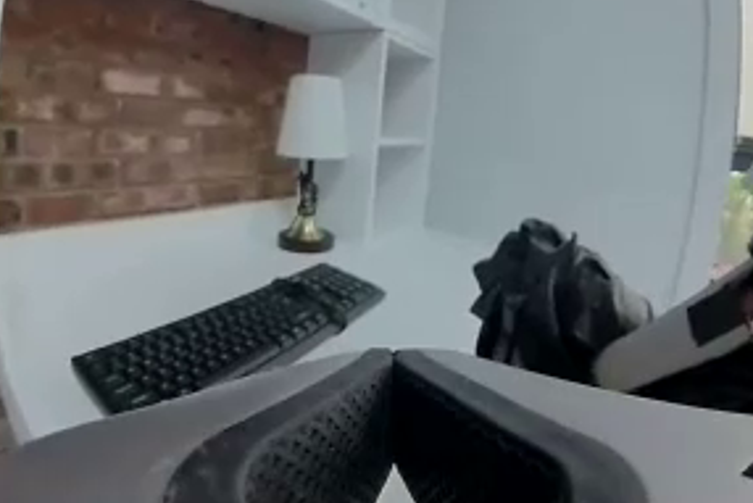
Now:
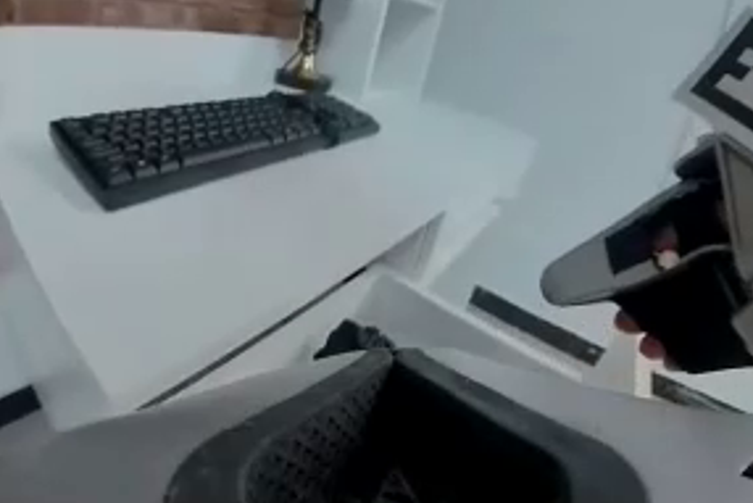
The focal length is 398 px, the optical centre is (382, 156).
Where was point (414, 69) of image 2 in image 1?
[412, 208]
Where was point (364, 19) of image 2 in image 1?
[357, 171]
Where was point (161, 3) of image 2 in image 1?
[162, 185]
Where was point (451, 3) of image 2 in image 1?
[438, 138]
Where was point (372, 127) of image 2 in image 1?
[377, 296]
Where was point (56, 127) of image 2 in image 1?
[77, 364]
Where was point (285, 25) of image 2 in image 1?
[283, 181]
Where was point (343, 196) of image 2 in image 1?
hidden
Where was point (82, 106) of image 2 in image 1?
[97, 320]
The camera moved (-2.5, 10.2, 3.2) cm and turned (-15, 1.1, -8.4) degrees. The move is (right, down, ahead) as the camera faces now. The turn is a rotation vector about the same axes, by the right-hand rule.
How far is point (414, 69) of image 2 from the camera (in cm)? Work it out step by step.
In image 1: (412, 208)
Lens distortion: small
Corrected for the turn = (412, 208) rotated by (15, -1.1, 8.4) degrees = (404, 107)
Parallax in y = 107 - 69 = 38 px
Pixels from centre = 107 - 156 = -49 px
Depth = (focal length * move down - pixels from centre * move ahead) / parallax = (398 * 10.2 - (-49) * 3.2) / 38 = (4059.6 - (-156.8)) / 38 = 4216.4 / 38 = 111.0 cm
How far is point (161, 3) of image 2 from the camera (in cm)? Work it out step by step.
In image 1: (162, 185)
Lens distortion: too large to triangulate
Depth by eye ≈ 72.4 cm
